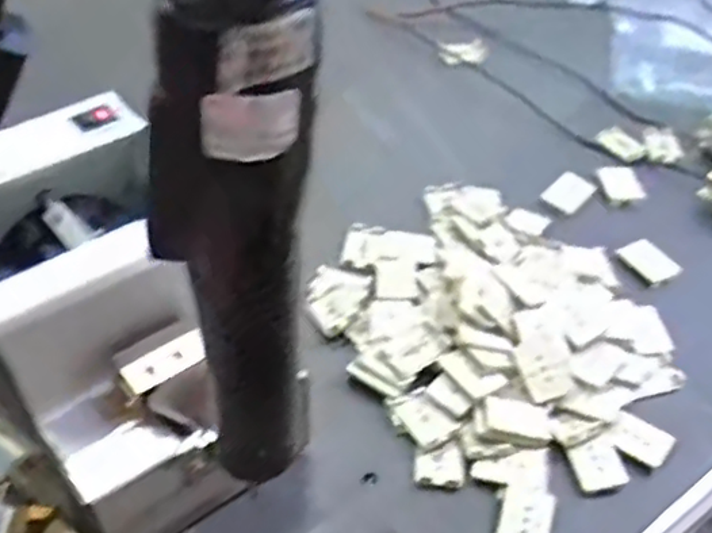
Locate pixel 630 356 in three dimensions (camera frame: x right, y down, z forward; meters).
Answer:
(0.173, 0.059, 0.482)

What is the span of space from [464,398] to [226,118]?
0.31 metres

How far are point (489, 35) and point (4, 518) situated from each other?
550 millimetres

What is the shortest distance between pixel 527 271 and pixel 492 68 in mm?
231

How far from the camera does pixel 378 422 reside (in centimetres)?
44.6

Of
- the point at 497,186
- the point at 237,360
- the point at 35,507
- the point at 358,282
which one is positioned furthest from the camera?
the point at 497,186

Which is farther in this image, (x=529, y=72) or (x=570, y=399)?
(x=529, y=72)

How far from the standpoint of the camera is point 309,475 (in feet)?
1.41

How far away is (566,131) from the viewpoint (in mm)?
650

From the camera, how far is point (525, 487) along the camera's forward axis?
16.31 inches

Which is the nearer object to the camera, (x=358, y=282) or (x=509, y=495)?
(x=509, y=495)

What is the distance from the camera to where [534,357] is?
459 mm

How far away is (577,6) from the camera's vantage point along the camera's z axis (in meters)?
0.75

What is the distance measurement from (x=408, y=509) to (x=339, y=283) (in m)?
0.17

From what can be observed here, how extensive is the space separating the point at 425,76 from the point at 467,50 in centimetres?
4.0

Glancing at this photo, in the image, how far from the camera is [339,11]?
0.71 meters

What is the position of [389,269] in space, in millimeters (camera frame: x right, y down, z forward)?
(23, 4, 533)

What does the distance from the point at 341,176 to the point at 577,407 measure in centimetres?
30.9

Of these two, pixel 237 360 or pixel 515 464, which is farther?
pixel 515 464

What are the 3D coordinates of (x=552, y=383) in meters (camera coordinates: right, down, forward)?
(0.118, 0.071, 0.452)

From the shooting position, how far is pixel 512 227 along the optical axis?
1.804ft

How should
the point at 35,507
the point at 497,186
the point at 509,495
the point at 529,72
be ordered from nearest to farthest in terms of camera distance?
the point at 35,507, the point at 509,495, the point at 497,186, the point at 529,72

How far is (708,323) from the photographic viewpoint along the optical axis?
26.32 inches
